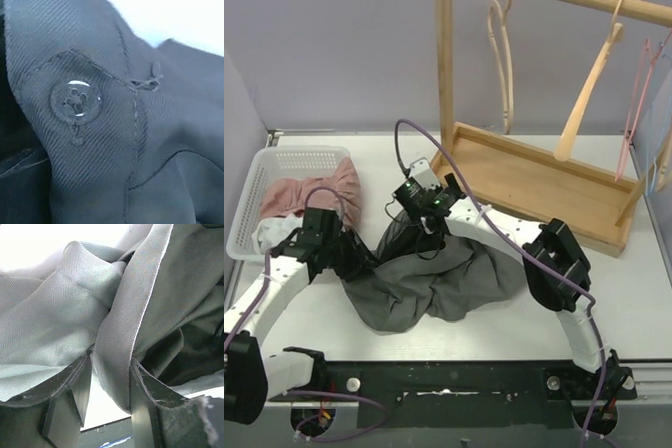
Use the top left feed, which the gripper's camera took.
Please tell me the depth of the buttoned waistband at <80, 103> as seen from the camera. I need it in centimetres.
About 12 centimetres

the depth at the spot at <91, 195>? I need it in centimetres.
About 13 centimetres

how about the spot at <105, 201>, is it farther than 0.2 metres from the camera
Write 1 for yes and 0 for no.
0

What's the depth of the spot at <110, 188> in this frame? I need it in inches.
About 5 inches

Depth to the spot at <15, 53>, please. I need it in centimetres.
About 12 centimetres

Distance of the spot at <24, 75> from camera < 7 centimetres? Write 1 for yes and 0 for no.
0

